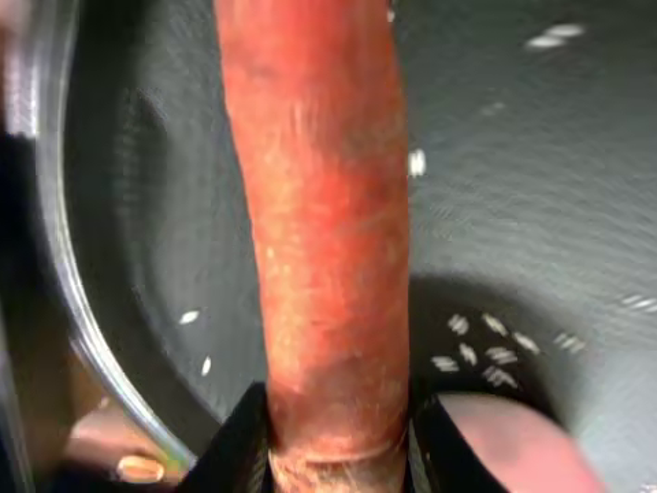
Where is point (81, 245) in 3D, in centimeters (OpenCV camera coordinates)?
(-7.2, 0.0, 13.2)

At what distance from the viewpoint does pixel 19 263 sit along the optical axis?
130mm

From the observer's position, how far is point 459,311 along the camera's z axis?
142mm

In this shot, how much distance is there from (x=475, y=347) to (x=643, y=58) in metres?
0.096

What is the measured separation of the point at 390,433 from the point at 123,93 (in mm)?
97

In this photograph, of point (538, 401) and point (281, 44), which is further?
point (538, 401)

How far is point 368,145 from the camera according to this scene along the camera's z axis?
0.064 meters

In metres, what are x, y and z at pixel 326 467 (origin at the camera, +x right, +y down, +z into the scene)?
(0.000, 0.037, 0.074)

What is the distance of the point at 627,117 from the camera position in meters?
0.100

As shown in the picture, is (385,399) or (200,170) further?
(200,170)

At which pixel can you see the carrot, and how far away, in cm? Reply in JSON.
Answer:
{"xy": [320, 206], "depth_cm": 6.5}

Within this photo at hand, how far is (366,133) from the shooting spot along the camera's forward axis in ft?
0.209

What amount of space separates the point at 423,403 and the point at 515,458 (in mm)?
77

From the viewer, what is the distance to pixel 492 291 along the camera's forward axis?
13.6 cm

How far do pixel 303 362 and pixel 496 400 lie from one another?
11.5 centimetres

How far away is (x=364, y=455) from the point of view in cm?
7.4

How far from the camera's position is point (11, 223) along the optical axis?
0.420 feet

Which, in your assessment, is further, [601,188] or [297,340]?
[601,188]
